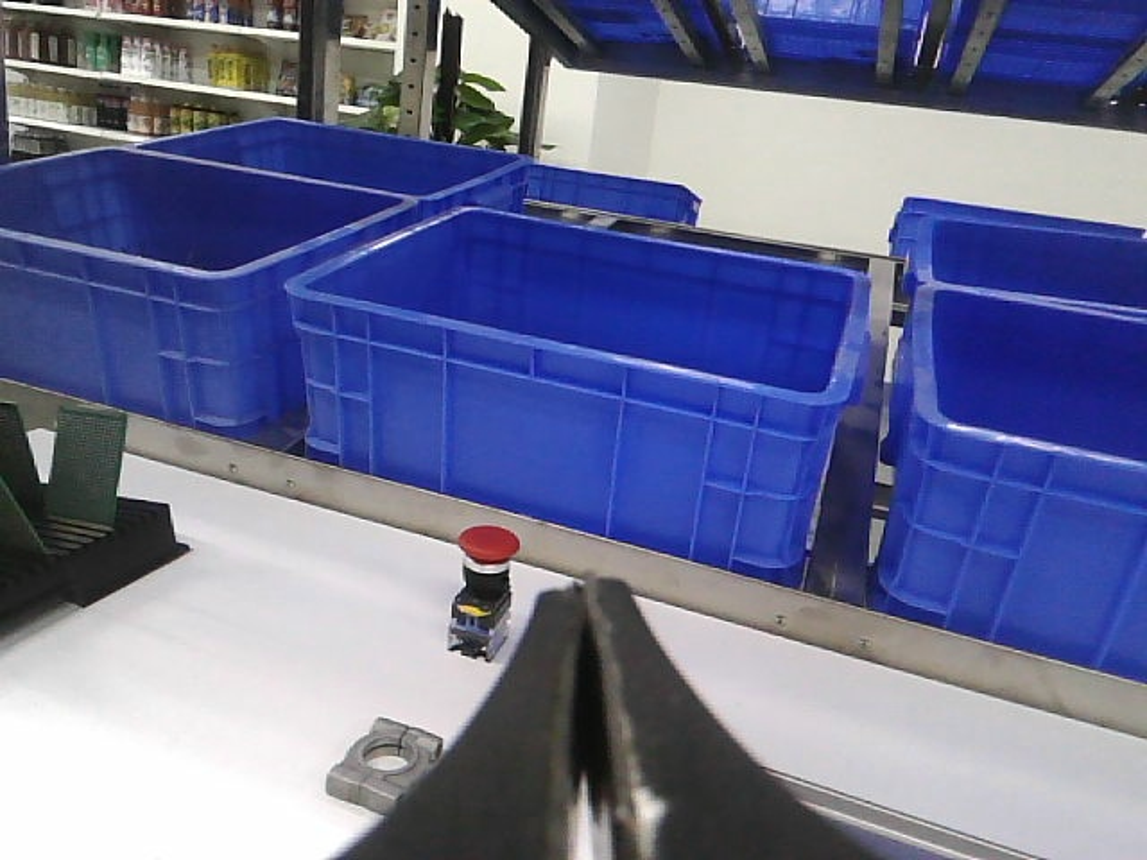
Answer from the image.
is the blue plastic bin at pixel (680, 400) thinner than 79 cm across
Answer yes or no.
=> Yes
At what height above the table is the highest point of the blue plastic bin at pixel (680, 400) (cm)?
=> Roughly 20.9 cm
